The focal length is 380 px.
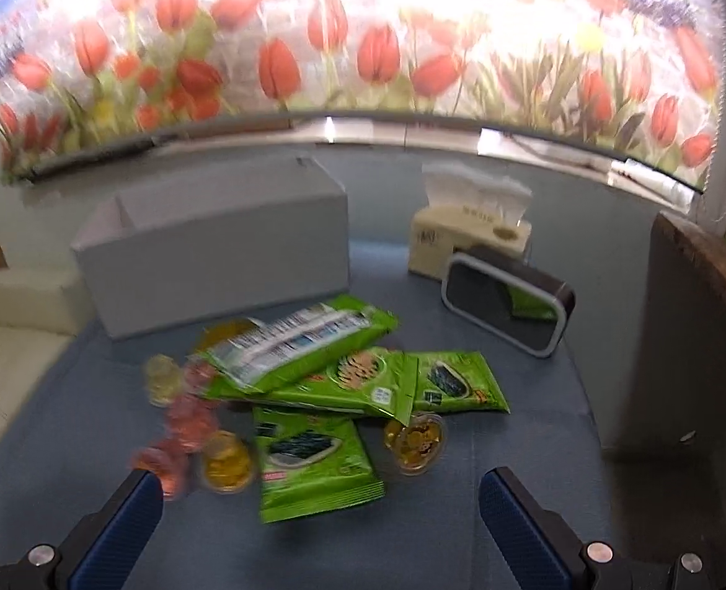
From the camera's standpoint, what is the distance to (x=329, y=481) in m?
0.219

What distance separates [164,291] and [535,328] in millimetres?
377

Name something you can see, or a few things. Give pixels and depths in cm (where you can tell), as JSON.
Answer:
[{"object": "dark cabinet", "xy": [697, 338]}, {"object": "small grey bin", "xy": [508, 304], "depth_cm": 36.1}, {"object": "tissue box", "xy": [473, 239], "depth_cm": 41.3}, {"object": "grey cardboard box", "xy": [213, 257], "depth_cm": 36.2}]

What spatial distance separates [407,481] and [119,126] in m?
0.692

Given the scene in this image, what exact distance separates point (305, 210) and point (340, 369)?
17.6 centimetres

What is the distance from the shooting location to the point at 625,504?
0.792m

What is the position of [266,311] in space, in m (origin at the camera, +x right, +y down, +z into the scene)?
(-0.105, 0.017, 0.409)

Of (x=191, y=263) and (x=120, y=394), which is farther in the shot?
(x=191, y=263)

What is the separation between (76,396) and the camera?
293 millimetres

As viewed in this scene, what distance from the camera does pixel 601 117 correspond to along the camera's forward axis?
45.5cm

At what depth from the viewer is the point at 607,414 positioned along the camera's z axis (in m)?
0.794

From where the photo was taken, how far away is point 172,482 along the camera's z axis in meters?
0.216

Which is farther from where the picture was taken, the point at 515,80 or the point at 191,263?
the point at 515,80

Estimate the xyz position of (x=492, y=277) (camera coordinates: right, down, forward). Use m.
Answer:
(0.127, -0.021, 0.362)

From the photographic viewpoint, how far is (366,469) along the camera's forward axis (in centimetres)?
22.7

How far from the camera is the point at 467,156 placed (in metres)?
0.562

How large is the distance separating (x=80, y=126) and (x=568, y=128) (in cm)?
82.8

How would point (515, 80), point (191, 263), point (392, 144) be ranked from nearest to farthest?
point (191, 263)
point (515, 80)
point (392, 144)
